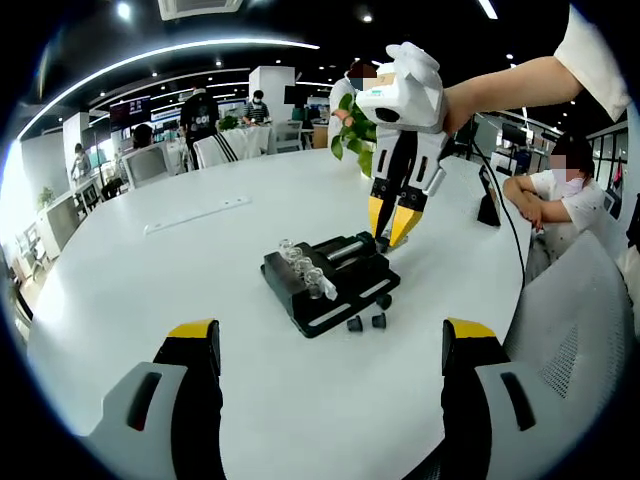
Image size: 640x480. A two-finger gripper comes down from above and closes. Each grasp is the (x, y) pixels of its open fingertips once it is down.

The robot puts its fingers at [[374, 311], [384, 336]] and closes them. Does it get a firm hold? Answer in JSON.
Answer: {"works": true}

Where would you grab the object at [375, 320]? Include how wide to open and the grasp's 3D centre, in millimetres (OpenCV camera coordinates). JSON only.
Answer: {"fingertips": [[376, 311], [382, 336]], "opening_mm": 36, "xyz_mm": [60, 104, 221]}

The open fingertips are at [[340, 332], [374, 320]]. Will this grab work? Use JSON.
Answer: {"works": false, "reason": "blocked"}

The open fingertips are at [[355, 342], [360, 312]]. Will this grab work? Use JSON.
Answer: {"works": true}

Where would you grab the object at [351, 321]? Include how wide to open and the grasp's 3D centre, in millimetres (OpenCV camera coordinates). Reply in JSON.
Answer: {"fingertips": [[355, 342], [358, 312]], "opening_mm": 43, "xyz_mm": [34, 105, 219]}

